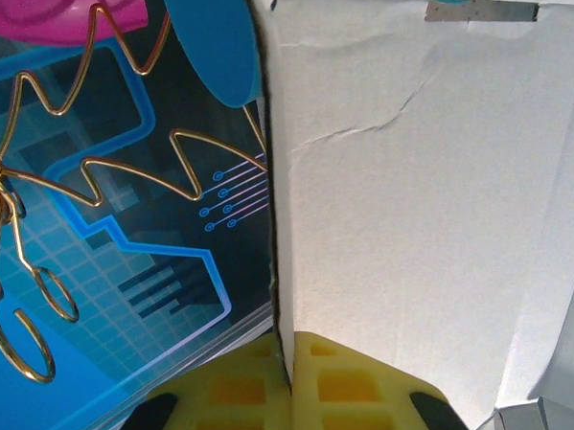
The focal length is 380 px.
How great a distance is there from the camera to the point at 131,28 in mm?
298

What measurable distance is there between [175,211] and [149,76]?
20.7 cm

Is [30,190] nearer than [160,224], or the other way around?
[30,190]

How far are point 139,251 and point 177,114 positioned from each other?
0.22 meters

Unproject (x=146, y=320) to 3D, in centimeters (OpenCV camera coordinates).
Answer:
(-25.3, 18.9, 67.1)

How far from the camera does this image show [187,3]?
16.7 centimetres

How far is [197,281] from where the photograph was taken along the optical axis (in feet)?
2.28

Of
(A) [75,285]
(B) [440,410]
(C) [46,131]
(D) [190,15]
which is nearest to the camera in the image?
(B) [440,410]

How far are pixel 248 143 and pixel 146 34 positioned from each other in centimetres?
21.4

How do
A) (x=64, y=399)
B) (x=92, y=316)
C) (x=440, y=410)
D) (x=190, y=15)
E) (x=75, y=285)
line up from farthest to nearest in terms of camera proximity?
1. (x=64, y=399)
2. (x=92, y=316)
3. (x=75, y=285)
4. (x=190, y=15)
5. (x=440, y=410)

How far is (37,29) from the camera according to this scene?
26.3 centimetres

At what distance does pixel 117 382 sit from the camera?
721mm

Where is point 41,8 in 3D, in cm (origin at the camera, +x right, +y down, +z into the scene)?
(-16.8, -14.2, 25.4)

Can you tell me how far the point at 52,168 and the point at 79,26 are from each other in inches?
8.43

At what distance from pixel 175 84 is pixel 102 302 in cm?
35.9

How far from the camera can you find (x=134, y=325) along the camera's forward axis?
0.66 metres

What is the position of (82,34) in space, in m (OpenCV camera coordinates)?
(-0.151, -0.134, 0.275)

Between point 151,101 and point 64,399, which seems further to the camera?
point 64,399

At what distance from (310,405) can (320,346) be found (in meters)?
0.02

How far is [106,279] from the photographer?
0.56 meters

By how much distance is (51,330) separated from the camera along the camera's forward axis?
0.56m

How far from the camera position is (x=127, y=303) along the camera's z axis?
2.040ft

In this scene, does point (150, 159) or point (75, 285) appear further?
point (75, 285)
